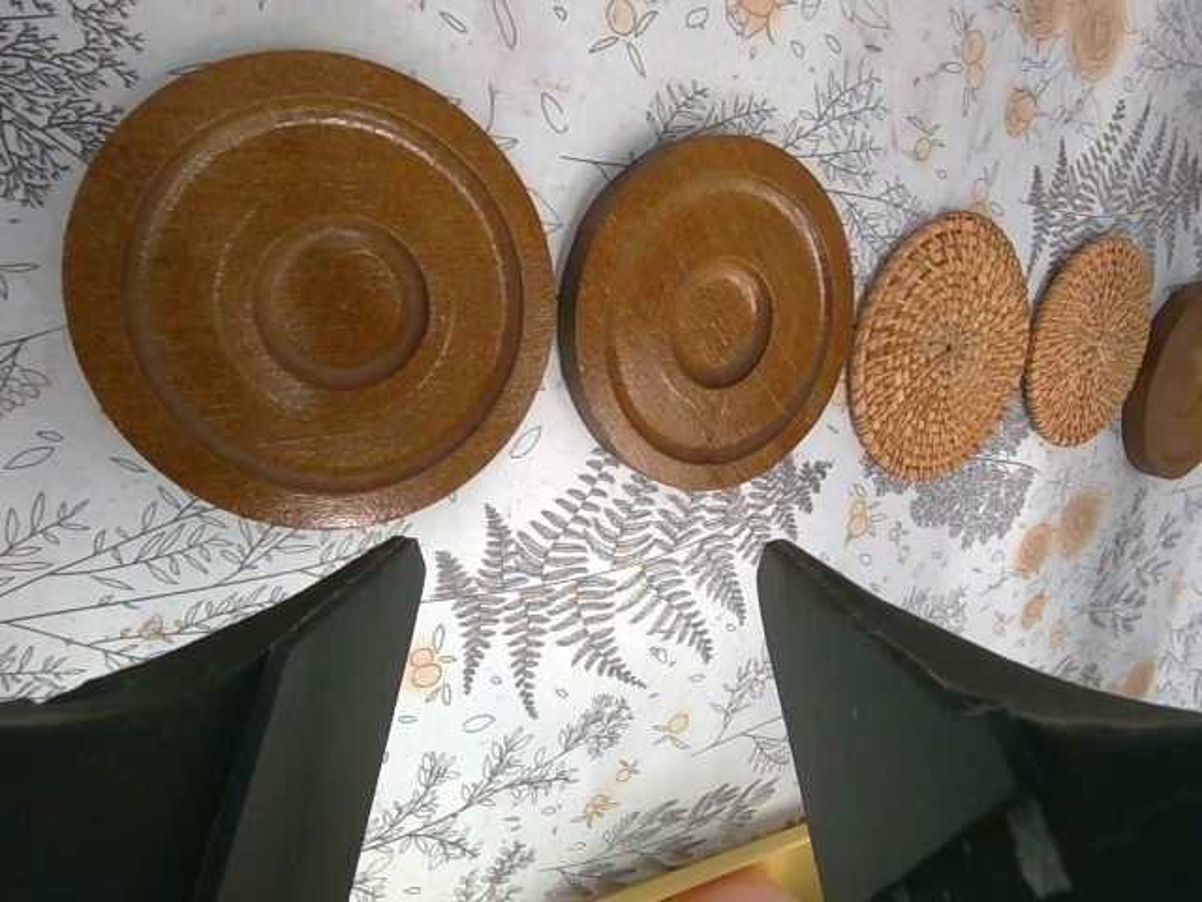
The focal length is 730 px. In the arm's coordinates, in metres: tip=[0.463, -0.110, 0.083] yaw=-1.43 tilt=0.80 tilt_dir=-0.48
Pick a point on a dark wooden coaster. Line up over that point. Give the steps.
Dark wooden coaster: at (310, 286)
Going straight down, the gripper lands at: (480, 483)
Error right in the picture ≈ -0.038 m
Error up in the picture ≈ 0.052 m
Picture right, in the arm's axes = (cos(yaw), sin(yaw)) = (cos(-1.43), sin(-1.43)) = (0.140, -0.990)
Picture up, in the arm's axes = (-sin(yaw), cos(yaw)) = (0.990, 0.140)
Move = error right × picture right + error up × picture up = -0.038 × (0.140, -0.990) + 0.052 × (0.990, 0.140) = (0.046, 0.045) m
Target = tip + move = (0.463, -0.110) + (0.046, 0.045) = (0.509, -0.065) m
Length of the move = √(0.046² + 0.045²) = 0.064 m
Lined up before the move (within 0.02 m)? 0.064 ≥ 0.02, so no
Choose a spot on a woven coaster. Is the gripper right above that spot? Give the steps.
Woven coaster: at (941, 333)
Going straight down, the gripper lands at: (480, 483)
Error right in the picture ≈ 0.195 m
Error up in the picture ≈ 0.033 m
Picture right, in the arm's axes = (cos(yaw), sin(yaw)) = (cos(-1.43), sin(-1.43)) = (0.140, -0.990)
Picture up, in the arm's axes = (-sin(yaw), cos(yaw)) = (0.990, 0.140)
Move = error right × picture right + error up × picture up = 0.195 × (0.140, -0.990) + 0.033 × (0.990, 0.140) = (0.060, -0.188) m
Target = tip + move = (0.463, -0.110) + (0.060, -0.188) = (0.523, -0.298) m
Length of the move = √(0.060² + (-0.188)²) = 0.197 m
Lined up (within 0.02 m)? 0.197 ≥ 0.02, so no
